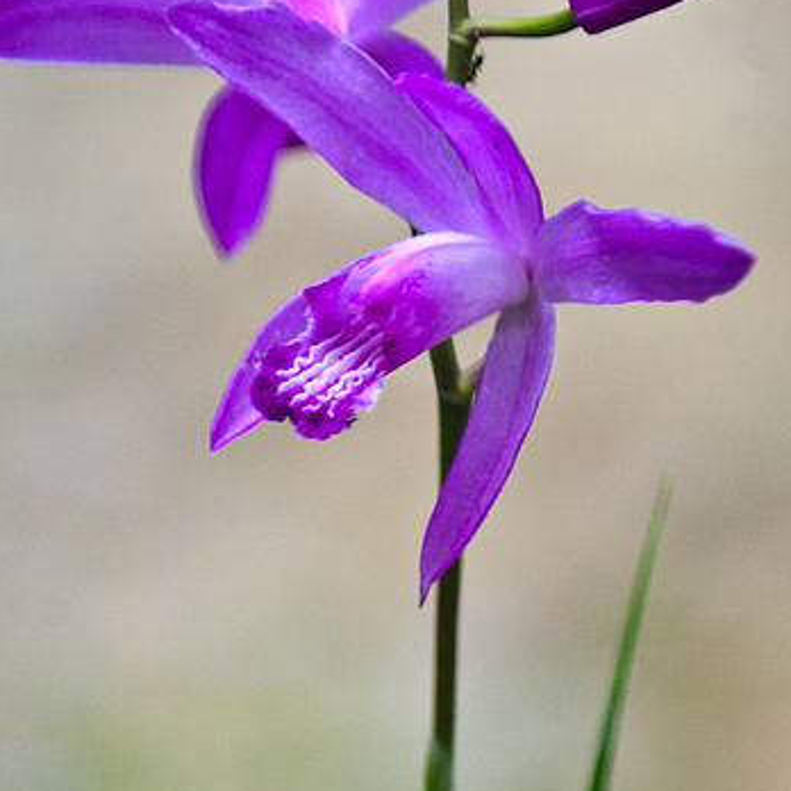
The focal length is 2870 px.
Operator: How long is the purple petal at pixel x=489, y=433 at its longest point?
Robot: 26 mm.
